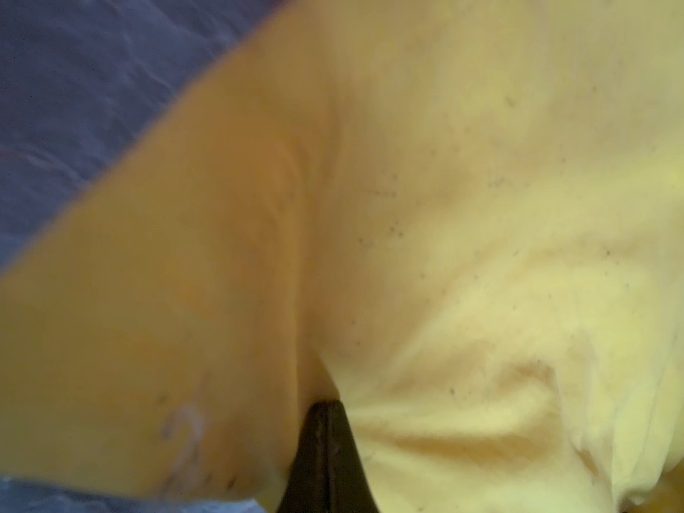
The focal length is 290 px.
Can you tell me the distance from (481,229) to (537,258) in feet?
0.08

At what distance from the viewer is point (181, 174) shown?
0.222 feet

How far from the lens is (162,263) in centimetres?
6.9

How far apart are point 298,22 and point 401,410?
0.388 feet

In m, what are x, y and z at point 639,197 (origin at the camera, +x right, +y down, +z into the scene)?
(0.108, -0.020, 0.111)

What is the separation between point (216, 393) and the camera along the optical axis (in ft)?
0.26

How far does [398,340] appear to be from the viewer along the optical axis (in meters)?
0.10

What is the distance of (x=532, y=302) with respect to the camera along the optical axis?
0.10m

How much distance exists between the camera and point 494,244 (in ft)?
0.30

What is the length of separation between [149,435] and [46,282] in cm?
4.4

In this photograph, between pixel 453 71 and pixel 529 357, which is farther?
pixel 529 357

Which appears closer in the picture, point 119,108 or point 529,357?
point 119,108

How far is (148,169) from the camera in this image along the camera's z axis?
2.54 inches

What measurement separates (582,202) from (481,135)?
1.80 inches

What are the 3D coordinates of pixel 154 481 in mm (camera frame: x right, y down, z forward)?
(-52, 58, 77)

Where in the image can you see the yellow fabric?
(474, 266)

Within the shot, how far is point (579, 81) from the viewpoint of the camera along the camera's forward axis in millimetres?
92

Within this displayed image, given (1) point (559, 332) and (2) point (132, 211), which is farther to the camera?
(1) point (559, 332)
